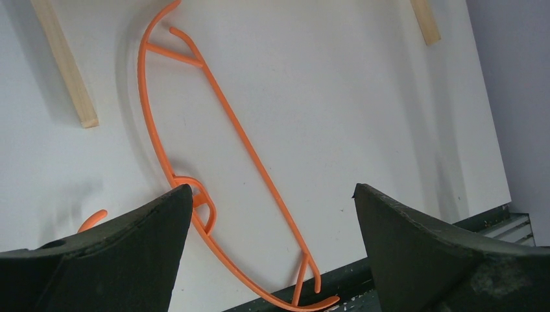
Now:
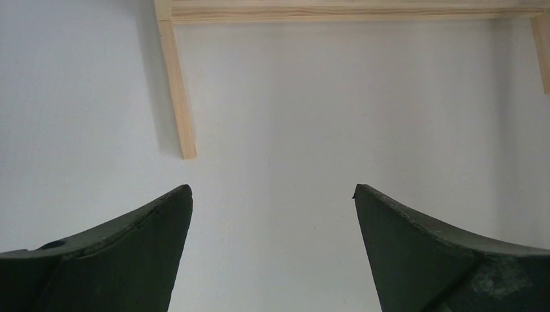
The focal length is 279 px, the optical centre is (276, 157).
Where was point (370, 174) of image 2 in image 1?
[290, 126]
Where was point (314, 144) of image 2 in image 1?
[229, 102]
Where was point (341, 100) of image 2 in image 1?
[249, 58]
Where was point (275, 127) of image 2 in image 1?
[185, 88]
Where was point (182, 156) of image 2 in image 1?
[81, 125]
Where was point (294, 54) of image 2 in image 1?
[193, 15]
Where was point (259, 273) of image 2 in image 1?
[193, 237]
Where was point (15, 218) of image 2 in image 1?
out of view
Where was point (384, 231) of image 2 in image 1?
on the gripper
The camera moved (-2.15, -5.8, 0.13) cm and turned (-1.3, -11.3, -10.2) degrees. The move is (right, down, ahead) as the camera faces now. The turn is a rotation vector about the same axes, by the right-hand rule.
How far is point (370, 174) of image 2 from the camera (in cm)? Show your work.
Match in image 1: (290, 126)
Lens distortion: small
Without the rotation = (290, 126) rotated by (1.3, 11.3, 10.2) degrees = (352, 127)
Shift in y = 127 - 174 = -47 px
Pixels from centre = 127 - 157 = -30 px
Depth = (focal length × move down - pixels from centre × move ahead) / shift = (279 × (-5.8) - (-30) × 0.13) / (-47) = (-1618.2 - (-3.9)) / (-47) = -1614.3 / (-47) = 34.3 cm
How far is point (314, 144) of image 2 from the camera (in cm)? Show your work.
Match in image 1: (229, 102)
Lens distortion: small
Without the rotation = (229, 102) rotated by (1.3, 11.3, 10.2) degrees = (295, 93)
Shift in y = 93 - 144 = -51 px
Pixels from centre = 93 - 157 = -64 px
Depth = (focal length × move down - pixels from centre × move ahead) / shift = (279 × (-5.8) - (-64) × 0.13) / (-51) = (-1618.2 - (-8.32)) / (-51) = -1609.88 / (-51) = 31.6 cm
